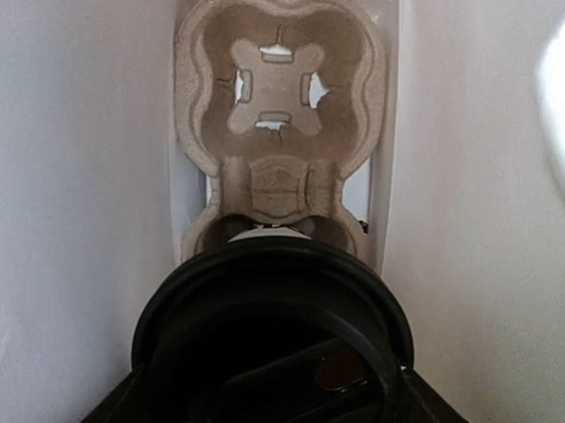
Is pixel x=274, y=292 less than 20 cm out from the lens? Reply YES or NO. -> YES
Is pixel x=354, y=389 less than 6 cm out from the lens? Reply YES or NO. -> NO
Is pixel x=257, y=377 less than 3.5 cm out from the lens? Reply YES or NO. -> NO
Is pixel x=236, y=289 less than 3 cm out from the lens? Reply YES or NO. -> NO
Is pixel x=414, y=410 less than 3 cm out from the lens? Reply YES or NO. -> NO
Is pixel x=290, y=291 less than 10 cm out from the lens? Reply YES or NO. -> YES
